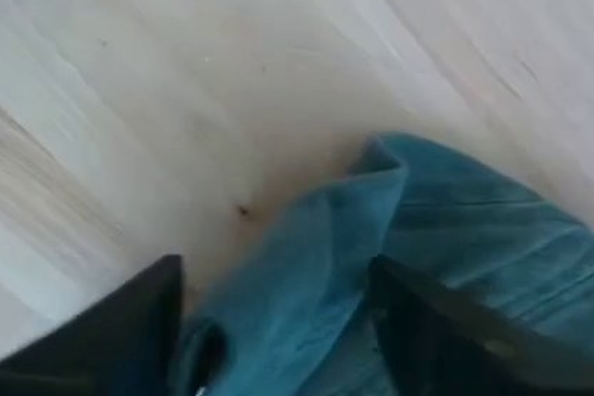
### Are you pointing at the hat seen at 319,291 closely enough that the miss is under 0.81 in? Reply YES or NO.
YES.

